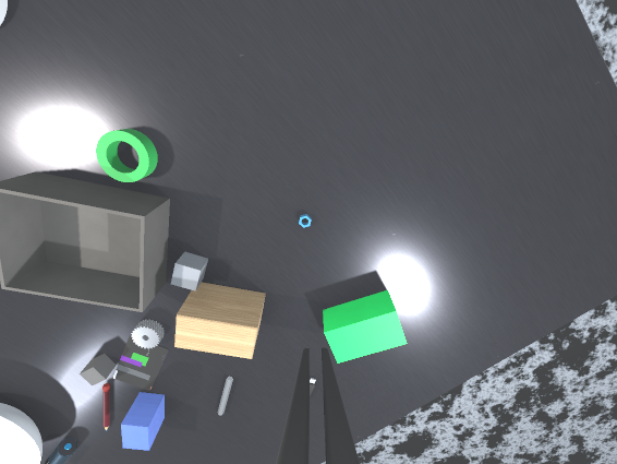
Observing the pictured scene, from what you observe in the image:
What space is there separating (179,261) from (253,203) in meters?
0.105

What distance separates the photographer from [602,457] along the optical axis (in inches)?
72.20

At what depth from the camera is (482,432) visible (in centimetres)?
175.5

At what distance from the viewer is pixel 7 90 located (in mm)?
309

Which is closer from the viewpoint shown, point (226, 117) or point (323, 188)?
point (226, 117)

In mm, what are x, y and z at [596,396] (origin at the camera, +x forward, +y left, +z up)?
(1642, -1505, -854)

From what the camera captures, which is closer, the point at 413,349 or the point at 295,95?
the point at 295,95

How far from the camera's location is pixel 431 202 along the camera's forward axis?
35.0cm

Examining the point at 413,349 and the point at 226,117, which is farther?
the point at 413,349

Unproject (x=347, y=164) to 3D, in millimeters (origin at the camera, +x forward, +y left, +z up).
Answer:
(334, -42, 73)

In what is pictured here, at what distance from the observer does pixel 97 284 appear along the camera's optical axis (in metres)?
0.362

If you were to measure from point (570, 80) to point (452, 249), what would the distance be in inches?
7.96

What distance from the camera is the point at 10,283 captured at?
33.6 cm

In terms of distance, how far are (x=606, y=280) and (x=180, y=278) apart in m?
0.516

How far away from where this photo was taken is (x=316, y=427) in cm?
49.6

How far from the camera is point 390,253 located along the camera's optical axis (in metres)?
0.376

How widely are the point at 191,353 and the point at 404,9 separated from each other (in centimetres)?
47.0

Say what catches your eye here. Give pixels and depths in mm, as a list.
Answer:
- bin (79,240): 370 mm
- gear (147,333): 408 mm
- nut (304,224): 358 mm
- block (219,320): 338 mm
- cube (189,271): 355 mm
